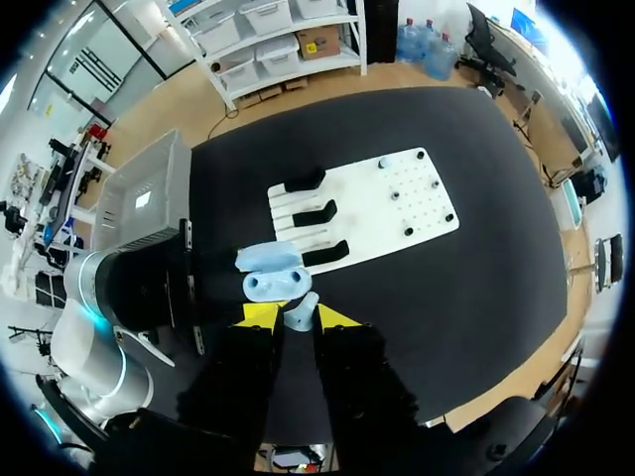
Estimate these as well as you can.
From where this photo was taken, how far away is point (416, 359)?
~246 millimeters

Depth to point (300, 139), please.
~375 millimeters

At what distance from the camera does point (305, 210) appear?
~331 millimeters

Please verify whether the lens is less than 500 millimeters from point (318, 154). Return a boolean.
True

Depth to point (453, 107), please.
~330 millimeters

